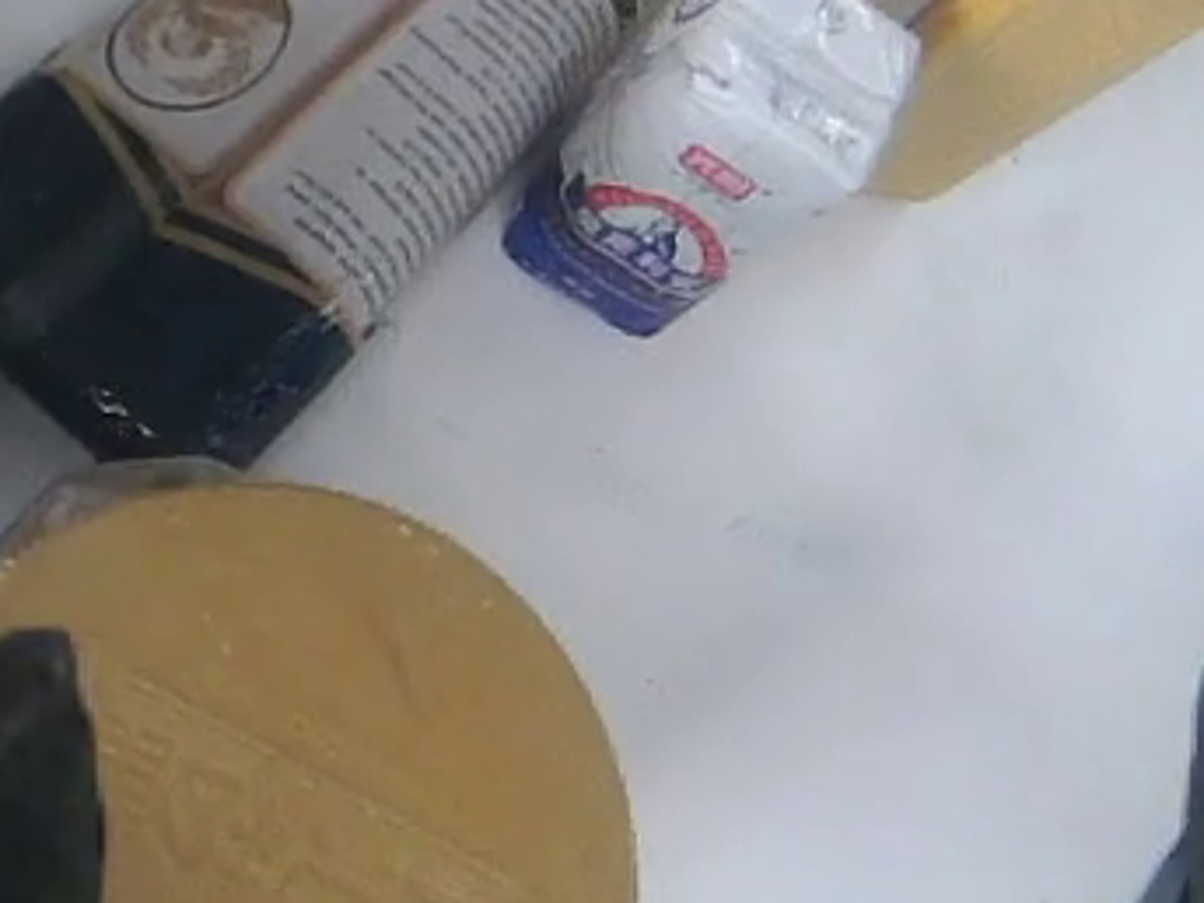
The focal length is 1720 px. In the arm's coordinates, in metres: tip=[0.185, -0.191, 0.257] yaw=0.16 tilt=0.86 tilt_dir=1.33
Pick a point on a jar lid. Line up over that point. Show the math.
Jar lid: pixel (313, 827)
Spot straight below the gripper: (312, 869)
Offset right in the picture ≈ 0.000 m
Offset up in the picture ≈ 0.005 m
Picture right, in the arm's axes = (cos(yaw), sin(yaw)) = (cos(0.16), sin(0.16)) = (0.987, 0.159)
Picture up, in the arm's axes = (-sin(yaw), cos(yaw)) = (-0.159, 0.987)
Move = offset right × picture right + offset up × picture up = 0.000 × (0.987, 0.159) + 0.005 × (-0.159, 0.987) = (-0.001, 0.005) m
Goal = tip + move = (0.185, -0.191) + (-0.001, 0.005) = (0.184, -0.186) m
Length of the move = √((-0.001)² + 0.005²) = 0.005 m
Lined up to begin with (within 0.02 m)? 0.005 < 0.02, so yes
